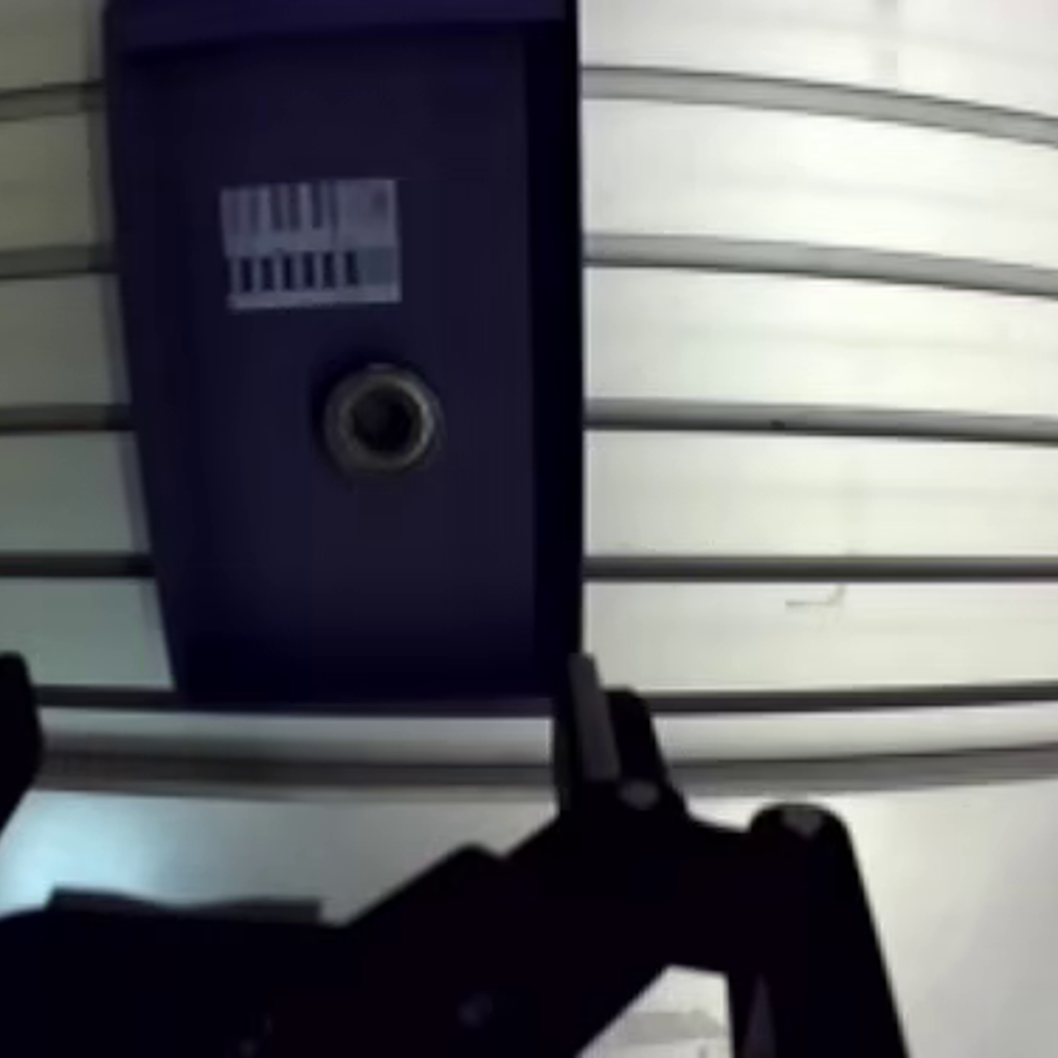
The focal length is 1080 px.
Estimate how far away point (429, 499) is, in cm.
32.5
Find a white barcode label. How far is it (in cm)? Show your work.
Position in the image: (310, 232)
Edges: (222, 250), (399, 239)
Size in pixels = √((399 - 222)² + (250 - 239)²) = 177 px
True size ≈ 5.1 cm
Depth = focal length × true size / size in pixels = 1080 × 5.1 / 177 = 31.1 cm
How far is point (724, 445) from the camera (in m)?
0.328
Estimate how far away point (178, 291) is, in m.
0.299
